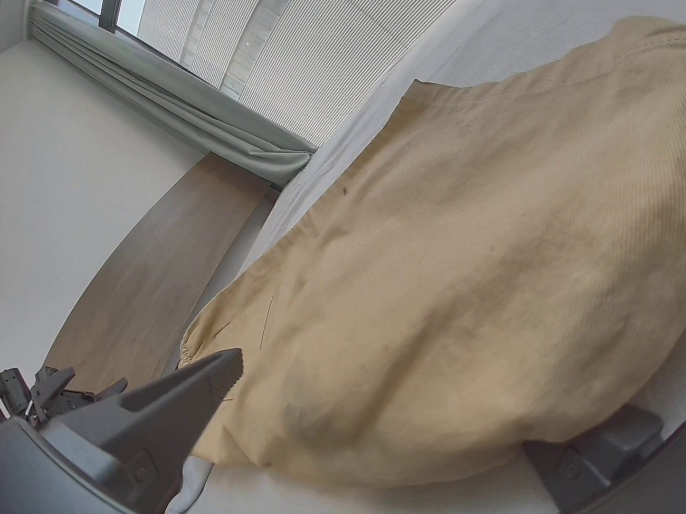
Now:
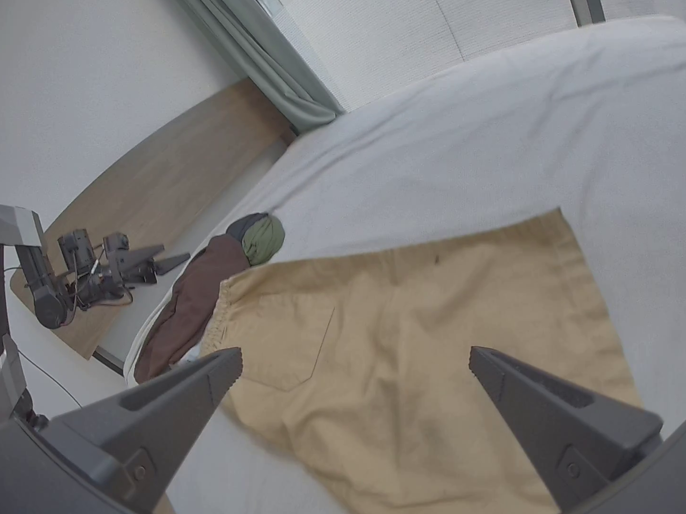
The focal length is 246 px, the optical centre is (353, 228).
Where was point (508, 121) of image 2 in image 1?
[494, 21]
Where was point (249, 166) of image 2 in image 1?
[239, 241]
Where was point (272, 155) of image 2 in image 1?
[259, 221]
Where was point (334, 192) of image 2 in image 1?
hidden
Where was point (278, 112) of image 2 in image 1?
[253, 176]
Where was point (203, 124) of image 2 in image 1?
[175, 212]
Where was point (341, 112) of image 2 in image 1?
[315, 150]
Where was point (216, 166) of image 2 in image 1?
[200, 252]
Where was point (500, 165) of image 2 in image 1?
[527, 51]
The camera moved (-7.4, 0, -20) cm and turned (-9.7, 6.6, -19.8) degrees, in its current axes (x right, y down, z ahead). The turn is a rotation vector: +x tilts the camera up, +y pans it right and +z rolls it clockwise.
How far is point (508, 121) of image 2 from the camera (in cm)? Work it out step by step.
In image 1: (494, 21)
Lens distortion: too large to triangulate
Estimated depth: about 37.7 cm
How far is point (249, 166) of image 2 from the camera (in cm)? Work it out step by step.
In image 1: (239, 241)
Lens distortion: too large to triangulate
Estimated depth: about 121.5 cm
